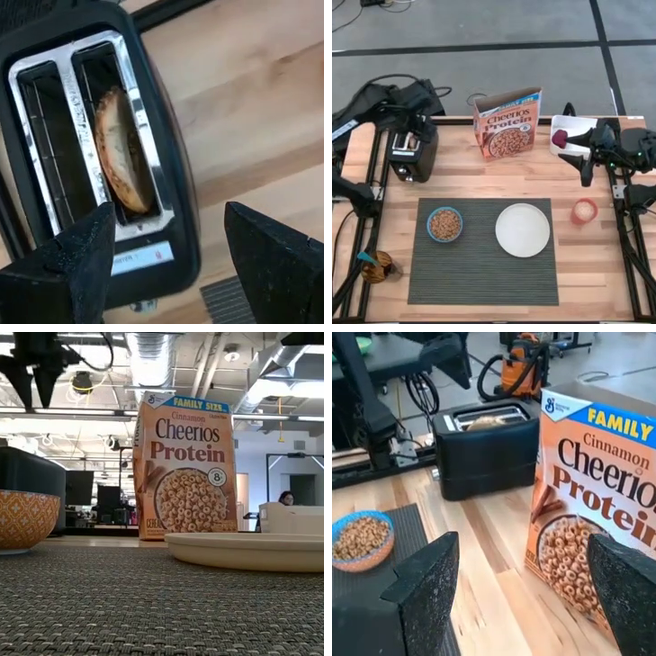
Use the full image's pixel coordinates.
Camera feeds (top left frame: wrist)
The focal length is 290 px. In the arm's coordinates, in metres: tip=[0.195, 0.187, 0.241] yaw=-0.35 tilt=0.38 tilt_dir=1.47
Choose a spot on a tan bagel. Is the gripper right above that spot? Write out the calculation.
Tan bagel: pixel (121, 148)
Going straight down, the gripper lands at: (172, 196)
Offset right in the picture ≈ -0.034 m
Offset up in the picture ≈ 0.032 m
Picture right, in the arm's axes = (cos(yaw), sin(yaw)) = (cos(-0.35), sin(-0.35)) = (0.939, -0.343)
Picture up, in the arm's axes = (-sin(yaw), cos(yaw)) = (0.343, 0.939)
Move = offset right × picture right + offset up × picture up = -0.034 × (0.939, -0.343) + 0.032 × (0.343, 0.939) = (-0.021, 0.042) m
New position = tip + move = (0.195, 0.187) + (-0.021, 0.042) = (0.174, 0.229) m
Length of the move = √((-0.021)² + 0.042²) = 0.047 m
Lined up (within 0.02 m)? 0.047 ≥ 0.02, so no
